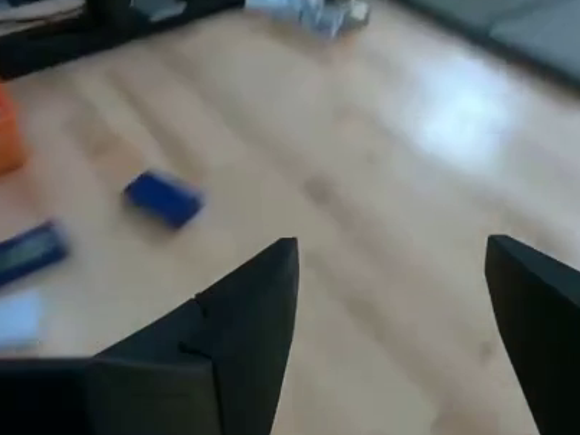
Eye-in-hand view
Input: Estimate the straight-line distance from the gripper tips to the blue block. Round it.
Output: 13 inches
